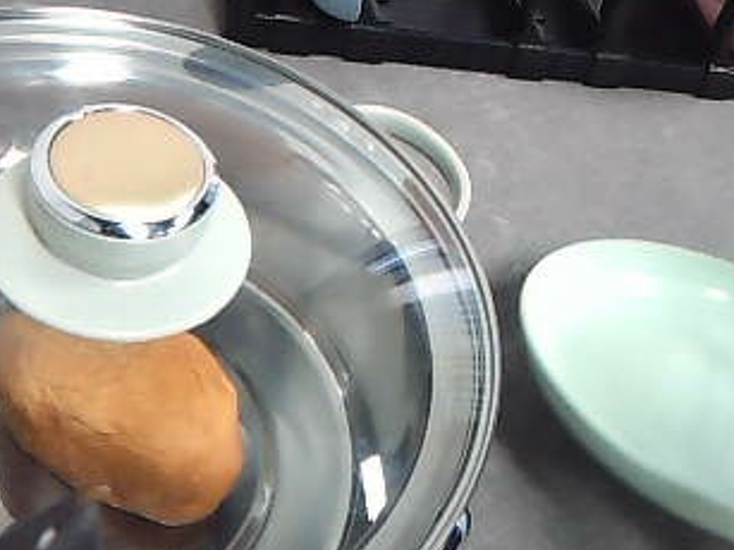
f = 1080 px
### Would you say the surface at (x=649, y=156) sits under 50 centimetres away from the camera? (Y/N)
N.

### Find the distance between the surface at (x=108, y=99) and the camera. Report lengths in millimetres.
Roughly 397 millimetres.

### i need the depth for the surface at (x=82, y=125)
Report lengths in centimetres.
Roughly 29.3 centimetres.

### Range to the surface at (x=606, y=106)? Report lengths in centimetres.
Roughly 68.0 centimetres.

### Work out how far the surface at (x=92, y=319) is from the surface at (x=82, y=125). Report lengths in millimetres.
Roughly 51 millimetres.

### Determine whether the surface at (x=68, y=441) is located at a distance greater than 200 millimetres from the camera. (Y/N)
Y.

